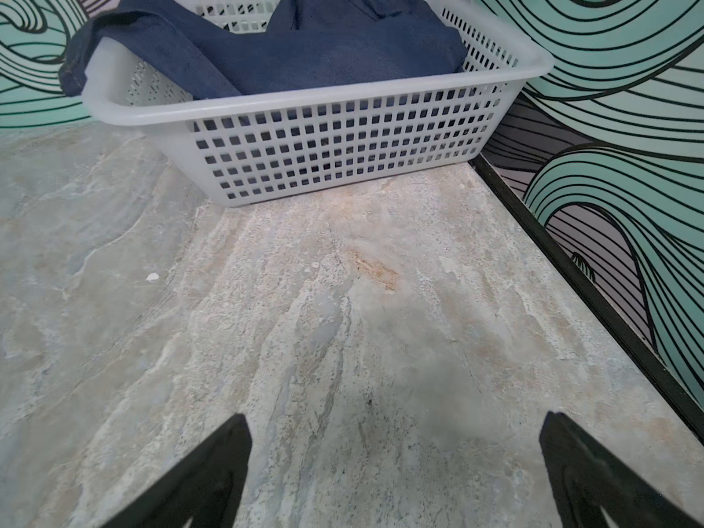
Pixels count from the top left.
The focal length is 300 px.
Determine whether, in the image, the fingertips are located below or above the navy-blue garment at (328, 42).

Below

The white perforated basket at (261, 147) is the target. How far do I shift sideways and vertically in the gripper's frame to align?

97 millimeters left and 58 millimeters up

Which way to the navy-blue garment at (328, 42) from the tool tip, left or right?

Left

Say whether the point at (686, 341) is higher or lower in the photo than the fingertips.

Higher

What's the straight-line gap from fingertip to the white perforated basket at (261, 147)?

206 millimeters

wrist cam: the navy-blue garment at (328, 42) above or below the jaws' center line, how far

128 millimeters up

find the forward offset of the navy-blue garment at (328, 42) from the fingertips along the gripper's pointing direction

240 millimeters

